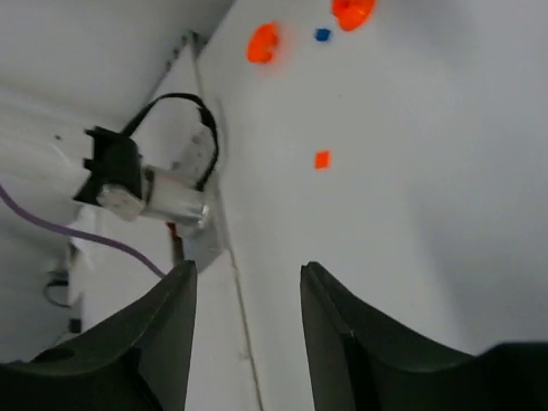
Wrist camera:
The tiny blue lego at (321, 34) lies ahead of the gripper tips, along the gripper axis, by 35.5cm.
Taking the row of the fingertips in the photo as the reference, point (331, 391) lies below it.
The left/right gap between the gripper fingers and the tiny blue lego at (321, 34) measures 7.4cm right.
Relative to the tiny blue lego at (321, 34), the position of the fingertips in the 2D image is lower.
